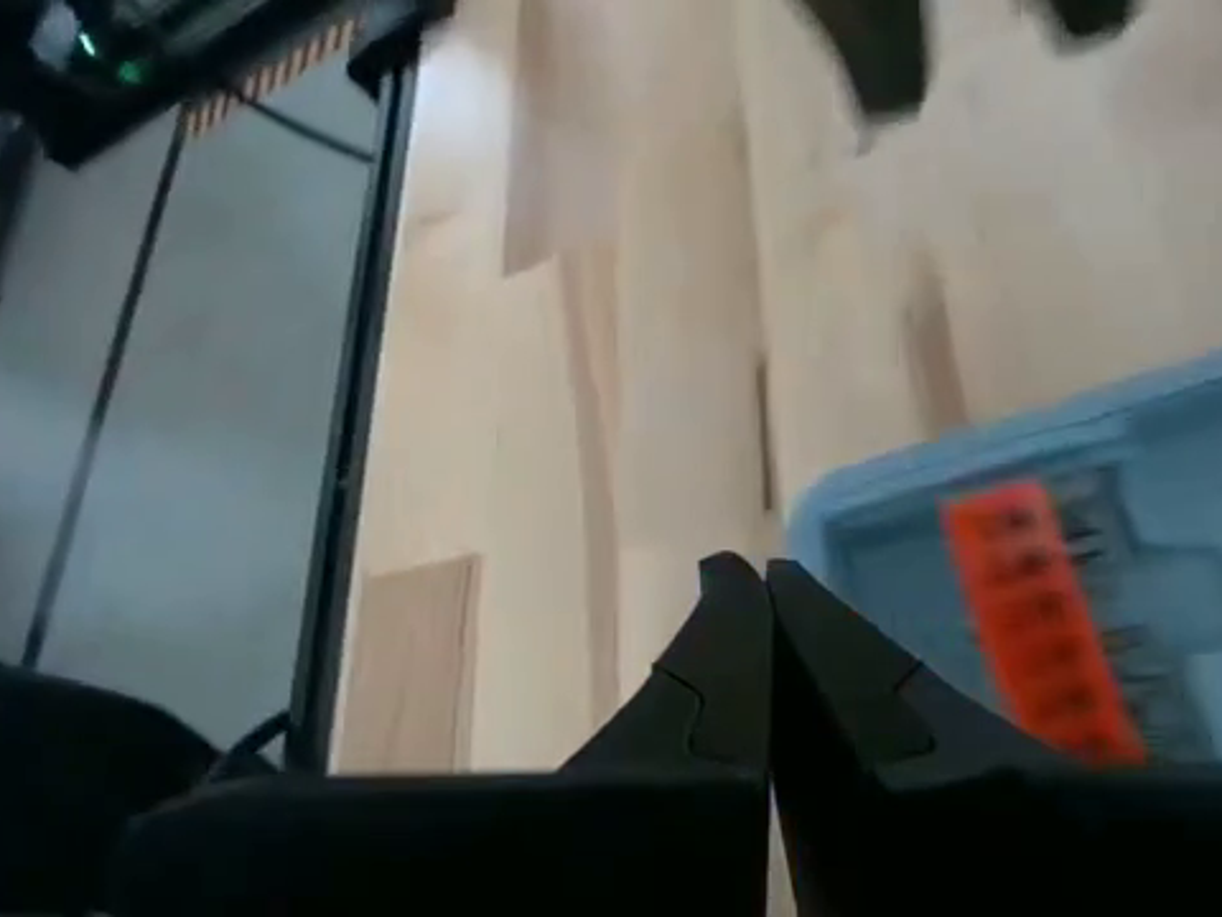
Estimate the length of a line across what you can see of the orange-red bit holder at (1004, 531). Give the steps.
Actual size ≈ 1.7 cm
Edge pixels: (987, 654), (1087, 616)
Size in the image = √((1087 - 987)² + (654 - 616)²) = 107 px
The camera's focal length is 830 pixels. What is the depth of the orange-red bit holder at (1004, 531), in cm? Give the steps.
Distance from the camera = focal length × actual size / size in the image = 830 × 1.7 / 107 = 13.2 cm
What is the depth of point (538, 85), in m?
0.293
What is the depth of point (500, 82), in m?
0.305
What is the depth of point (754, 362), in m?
0.206
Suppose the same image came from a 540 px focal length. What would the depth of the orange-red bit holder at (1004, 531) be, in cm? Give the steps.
Distance from the camera = focal length × actual size / size in the image = 540 × 1.7 / 107 = 8.6 cm
